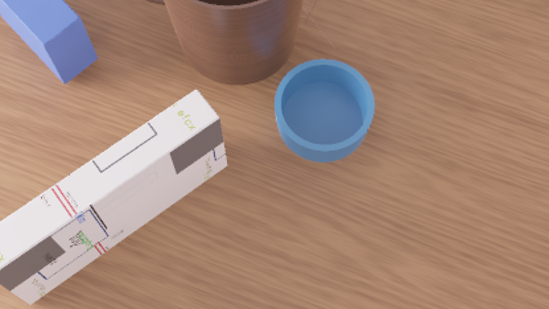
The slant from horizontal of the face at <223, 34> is 88 deg.
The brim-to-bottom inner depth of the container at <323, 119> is 24 mm.
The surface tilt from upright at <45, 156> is 90 deg.
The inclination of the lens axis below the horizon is 70 deg.
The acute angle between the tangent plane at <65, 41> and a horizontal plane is 90 deg.
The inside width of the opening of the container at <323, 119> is 57 mm.
